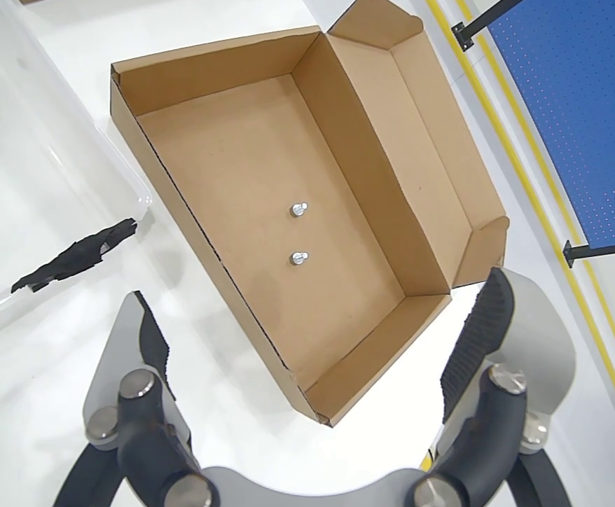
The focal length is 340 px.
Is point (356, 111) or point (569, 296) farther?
point (569, 296)

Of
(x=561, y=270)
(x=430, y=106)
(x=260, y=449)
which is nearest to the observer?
(x=260, y=449)

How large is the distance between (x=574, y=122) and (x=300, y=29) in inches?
74.79

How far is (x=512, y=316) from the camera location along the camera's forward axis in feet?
0.275

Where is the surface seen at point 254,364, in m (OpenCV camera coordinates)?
(-0.053, 0.110, 0.329)

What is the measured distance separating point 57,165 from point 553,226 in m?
2.380

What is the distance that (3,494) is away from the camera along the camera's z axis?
227mm

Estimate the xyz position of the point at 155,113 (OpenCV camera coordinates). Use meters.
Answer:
(-0.142, -0.127, 0.312)

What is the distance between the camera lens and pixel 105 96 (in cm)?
29.8

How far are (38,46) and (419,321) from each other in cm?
43.3

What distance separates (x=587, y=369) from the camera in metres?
1.990

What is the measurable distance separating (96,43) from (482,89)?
199.0cm

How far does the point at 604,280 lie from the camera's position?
6.501 ft

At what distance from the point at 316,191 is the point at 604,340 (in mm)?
2724

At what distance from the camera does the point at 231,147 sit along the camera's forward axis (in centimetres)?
34.5

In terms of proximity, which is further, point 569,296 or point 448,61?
point 569,296

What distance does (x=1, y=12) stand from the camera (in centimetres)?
26.2

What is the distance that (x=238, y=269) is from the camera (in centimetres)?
33.1

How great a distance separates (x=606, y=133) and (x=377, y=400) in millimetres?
1938

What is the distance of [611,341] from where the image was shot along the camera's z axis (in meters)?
2.097

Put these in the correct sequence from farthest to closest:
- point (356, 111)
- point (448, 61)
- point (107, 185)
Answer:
point (448, 61), point (356, 111), point (107, 185)

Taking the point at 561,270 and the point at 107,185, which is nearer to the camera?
the point at 107,185

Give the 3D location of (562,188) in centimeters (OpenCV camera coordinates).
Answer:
(146.8, -36.5, 182.1)
